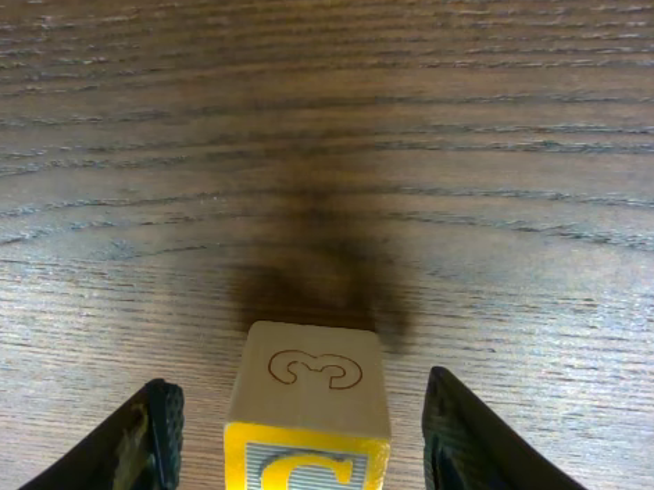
Query: Is the surface at (633,176) nearer than 200 millimetres to the camera or not?
Result: Yes
Query: Is the surface at (363,260) nearer than 50 millimetres to the camera or not?
Result: No
Query: Is the surface at (260,250) nearer than 200 millimetres to the camera or not?
Result: Yes
Query: Is the surface at (451,124) nearer than 100 millimetres to the camera or not?
Result: Yes
